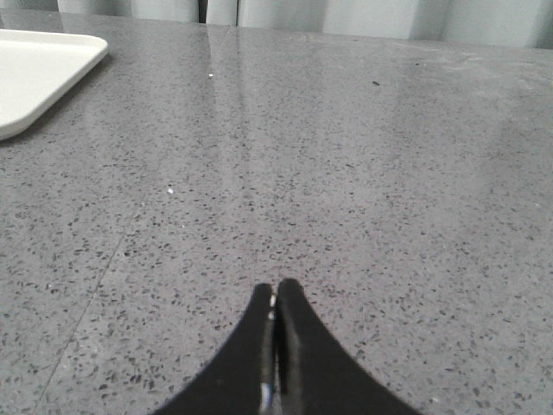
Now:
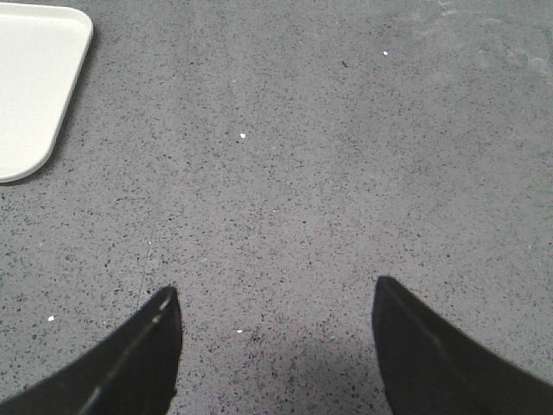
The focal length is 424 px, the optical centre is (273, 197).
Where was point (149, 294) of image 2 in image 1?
[128, 256]
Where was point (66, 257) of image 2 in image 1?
[17, 214]
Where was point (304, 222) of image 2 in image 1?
[351, 193]
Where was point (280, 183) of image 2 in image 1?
[314, 160]
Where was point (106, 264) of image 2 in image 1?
[71, 223]
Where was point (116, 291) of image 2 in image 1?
[77, 251]
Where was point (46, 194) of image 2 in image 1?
[12, 158]
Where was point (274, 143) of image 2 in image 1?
[303, 130]
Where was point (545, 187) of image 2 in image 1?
out of view
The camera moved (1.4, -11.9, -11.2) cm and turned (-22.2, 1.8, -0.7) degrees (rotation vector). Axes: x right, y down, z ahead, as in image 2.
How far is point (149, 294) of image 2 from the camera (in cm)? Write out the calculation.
Match in image 1: (128, 256)
Lens distortion: small
With the camera's turn undone = (128, 256) rotated by (22.2, -1.8, 0.7) degrees = (110, 87)
Disparity in y = 87 - 294 = -207 px
Pixels from centre = 87 - 197 = -110 px
Depth = (focal length * move down - pixels from centre * move ahead) / disparity = (424 * (-11.9) - (-110) * (-11.2)) / (-207) = (-5045.6 - 1232) / (-207) = -6277.6 / (-207) = 30.3 cm
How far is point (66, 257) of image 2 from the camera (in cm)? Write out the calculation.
Match in image 1: (17, 214)
Lens distortion: small
With the camera's turn undone = (17, 214) rotated by (22.2, -1.8, 0.7) degrees = (-18, 38)
Disparity in y = 38 - 257 = -219 px
Pixels from centre = 38 - 197 = -159 px
Depth = (focal length * move down - pixels from centre * move ahead) / disparity = (424 * (-11.9) - (-159) * (-11.2)) / (-219) = (-5045.6 - 1780.8) / (-219) = -6826.4 / (-219) = 31.2 cm
